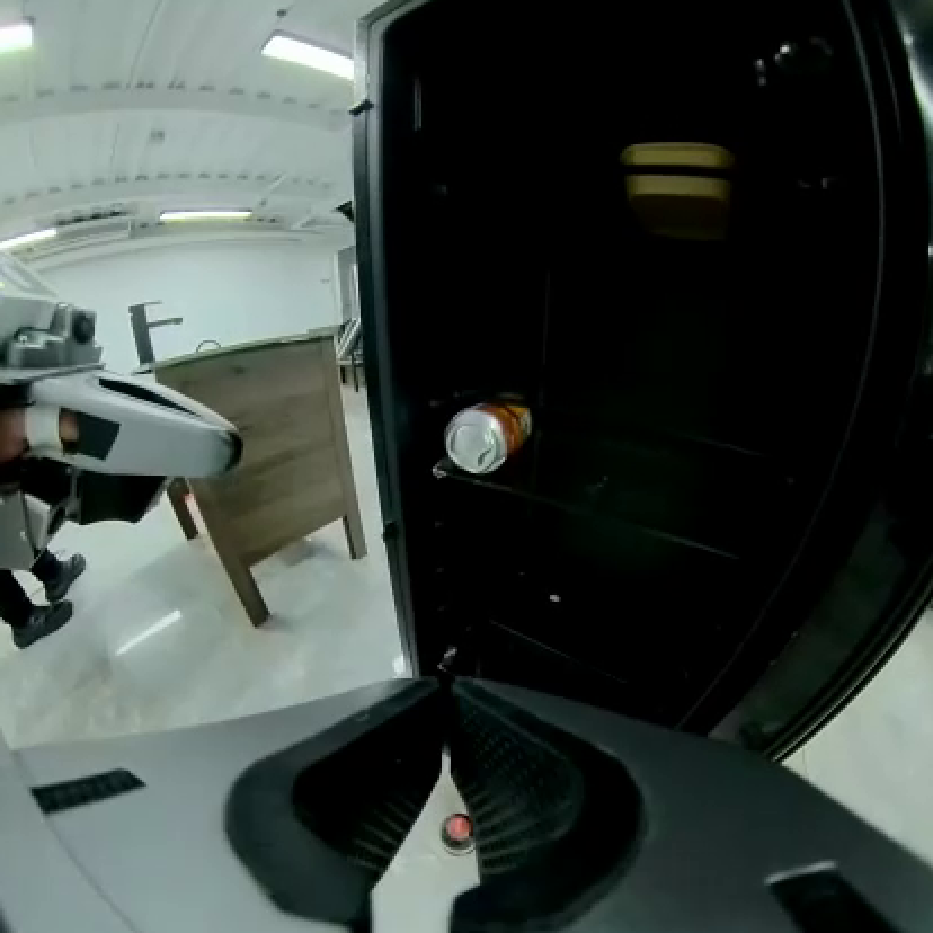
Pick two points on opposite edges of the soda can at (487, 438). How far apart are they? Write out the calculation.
Real size ~ 6.4 cm
Endpoints: (487, 402), (487, 474)
Apparent size = 474 - 402 = 72 px
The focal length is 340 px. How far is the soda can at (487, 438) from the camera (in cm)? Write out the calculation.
Depth = focal length * real size / apparent size = 340 * 6.4 / 72 = 30.2 cm
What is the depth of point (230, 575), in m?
0.832
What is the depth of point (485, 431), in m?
0.294
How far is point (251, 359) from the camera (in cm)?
70.9
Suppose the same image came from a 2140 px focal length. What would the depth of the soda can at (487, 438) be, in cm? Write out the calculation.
Depth = focal length * real size / apparent size = 2140 * 6.4 / 72 = 190.2 cm
